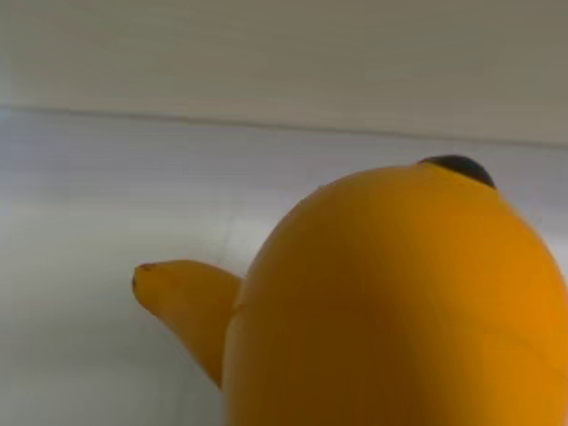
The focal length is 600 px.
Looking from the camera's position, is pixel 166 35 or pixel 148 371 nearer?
pixel 148 371

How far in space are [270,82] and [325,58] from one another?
0.03m

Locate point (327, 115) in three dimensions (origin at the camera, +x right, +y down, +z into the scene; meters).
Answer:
(0.022, -0.048, 0.295)

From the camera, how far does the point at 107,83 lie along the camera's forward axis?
0.31m

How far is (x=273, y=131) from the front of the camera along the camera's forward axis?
0.30m

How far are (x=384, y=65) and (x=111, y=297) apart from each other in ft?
0.50

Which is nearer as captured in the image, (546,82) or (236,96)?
(546,82)

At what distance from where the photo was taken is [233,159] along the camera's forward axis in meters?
0.29

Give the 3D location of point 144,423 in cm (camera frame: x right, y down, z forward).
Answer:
(-4.7, 7.3, 21.6)

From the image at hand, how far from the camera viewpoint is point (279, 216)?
27.0 centimetres

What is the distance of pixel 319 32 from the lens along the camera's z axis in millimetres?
260

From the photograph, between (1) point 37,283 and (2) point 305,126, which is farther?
(2) point 305,126

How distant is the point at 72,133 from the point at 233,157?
85 mm

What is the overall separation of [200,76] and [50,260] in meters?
0.11

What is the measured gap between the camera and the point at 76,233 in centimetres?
27.3

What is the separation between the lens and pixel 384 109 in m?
0.28

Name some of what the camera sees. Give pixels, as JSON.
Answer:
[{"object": "rounded orange toy", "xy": [402, 351]}]

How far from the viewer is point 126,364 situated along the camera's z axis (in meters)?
0.23
